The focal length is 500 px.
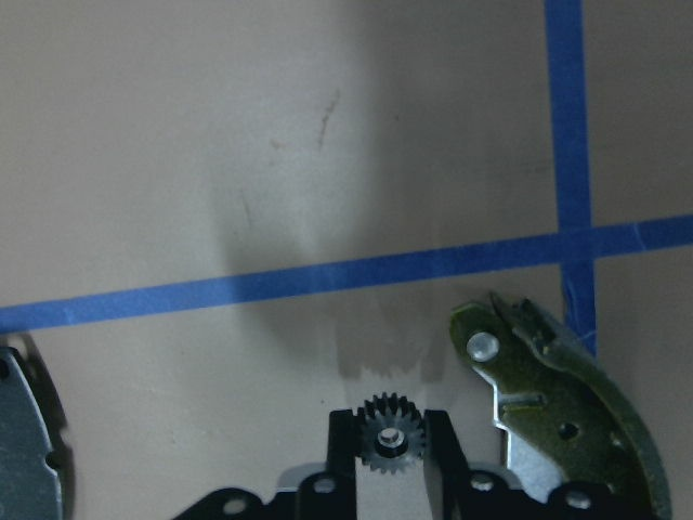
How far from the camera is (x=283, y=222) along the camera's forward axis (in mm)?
161

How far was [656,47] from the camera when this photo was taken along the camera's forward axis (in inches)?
5.50

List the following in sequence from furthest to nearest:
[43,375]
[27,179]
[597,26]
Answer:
[43,375], [27,179], [597,26]

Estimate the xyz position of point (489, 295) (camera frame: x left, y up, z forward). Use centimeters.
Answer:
(-4.6, -1.1, 16.3)

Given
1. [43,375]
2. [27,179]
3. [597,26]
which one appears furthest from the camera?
[43,375]

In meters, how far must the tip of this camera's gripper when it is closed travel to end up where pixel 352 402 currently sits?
0.02

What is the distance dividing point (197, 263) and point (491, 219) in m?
0.10

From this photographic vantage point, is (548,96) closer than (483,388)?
Yes

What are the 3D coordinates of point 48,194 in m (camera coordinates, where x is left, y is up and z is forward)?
(0.098, 0.022, 0.163)

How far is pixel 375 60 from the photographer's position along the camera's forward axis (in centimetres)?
14.5

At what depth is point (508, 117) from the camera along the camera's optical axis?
0.485ft

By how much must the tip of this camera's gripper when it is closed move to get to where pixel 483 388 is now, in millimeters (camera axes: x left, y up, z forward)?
(-34, 14, 14)

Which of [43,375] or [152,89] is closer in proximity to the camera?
[152,89]

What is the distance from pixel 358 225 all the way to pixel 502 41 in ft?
0.22

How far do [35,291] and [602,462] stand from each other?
19.7 cm

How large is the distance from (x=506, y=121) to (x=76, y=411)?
0.18 m

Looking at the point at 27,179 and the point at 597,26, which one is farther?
the point at 27,179

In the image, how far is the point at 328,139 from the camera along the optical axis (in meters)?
0.15

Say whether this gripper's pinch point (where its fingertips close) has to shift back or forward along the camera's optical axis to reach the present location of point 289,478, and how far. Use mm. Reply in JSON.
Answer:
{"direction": "back", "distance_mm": 45}

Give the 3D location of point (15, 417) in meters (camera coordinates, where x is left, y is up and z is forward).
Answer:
(0.118, -0.055, 0.178)

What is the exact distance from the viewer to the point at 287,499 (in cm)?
10.6

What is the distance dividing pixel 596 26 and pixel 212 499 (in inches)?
6.11

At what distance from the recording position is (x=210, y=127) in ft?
0.51

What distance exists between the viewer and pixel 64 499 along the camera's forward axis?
0.19 m

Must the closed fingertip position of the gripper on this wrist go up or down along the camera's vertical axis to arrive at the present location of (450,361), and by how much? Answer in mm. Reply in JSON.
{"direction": "up", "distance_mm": 24}

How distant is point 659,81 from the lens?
0.14 m

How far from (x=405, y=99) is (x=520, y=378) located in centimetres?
9.1
